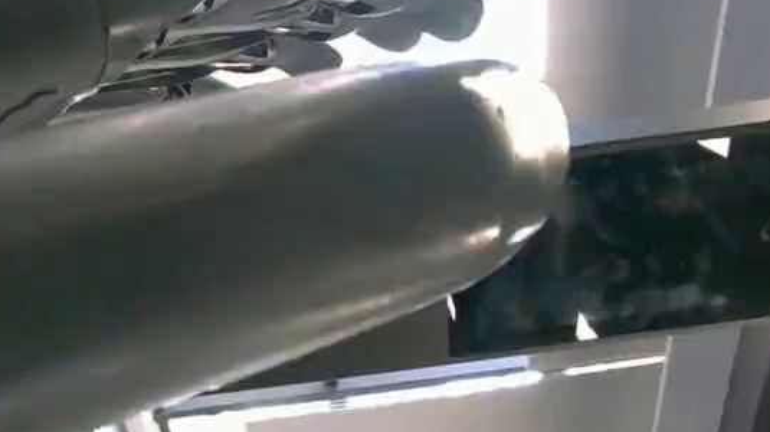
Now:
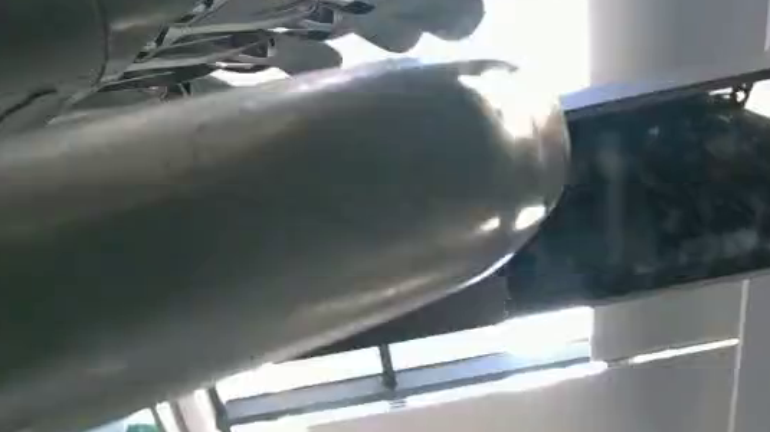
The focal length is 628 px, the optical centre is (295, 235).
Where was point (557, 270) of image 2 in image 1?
[503, 315]
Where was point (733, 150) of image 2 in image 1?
[685, 205]
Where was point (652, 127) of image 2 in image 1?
[608, 178]
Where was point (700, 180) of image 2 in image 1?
[650, 234]
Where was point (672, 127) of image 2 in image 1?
[628, 179]
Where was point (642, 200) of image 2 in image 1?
[592, 251]
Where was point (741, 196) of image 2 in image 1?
[688, 252]
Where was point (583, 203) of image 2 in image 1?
[533, 250]
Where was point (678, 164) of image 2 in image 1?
[630, 217]
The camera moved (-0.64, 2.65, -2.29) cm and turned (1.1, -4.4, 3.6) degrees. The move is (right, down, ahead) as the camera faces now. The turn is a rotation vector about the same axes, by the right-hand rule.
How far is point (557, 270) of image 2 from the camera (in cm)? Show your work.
In image 1: (503, 315)
Lens distortion: small
Corrected for the turn = (503, 315) rotated by (-1.1, 4.4, -3.6) degrees = (564, 315)
Shift in y = 315 − 270 = 45 px
Pixels from centre = 315 − 235 = 80 px
Depth = (focal length × move down − pixels from centre × move ahead) ÷ shift = (628 × 2.65 − 80 × (-2.29)) ÷ 45 = (1664.2 − (-183.2)) ÷ 45 = 1847.4 ÷ 45 = 41.1 cm
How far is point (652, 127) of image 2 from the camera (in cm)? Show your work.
In image 1: (608, 178)
Lens distortion: small
Corrected for the turn = (608, 178) rotated by (-1.1, 4.4, -3.6) degrees = (666, 166)
Shift in y = 166 − 127 = 39 px
Pixels from centre = 166 − 235 = -69 px
Depth = (focal length × move down − pixels from centre × move ahead) ÷ shift = (628 × 2.65 − (-69) × (-2.29)) ÷ 39 = (1664.2 − 158.01) ÷ 39 = 1506.19 ÷ 39 = 38.6 cm
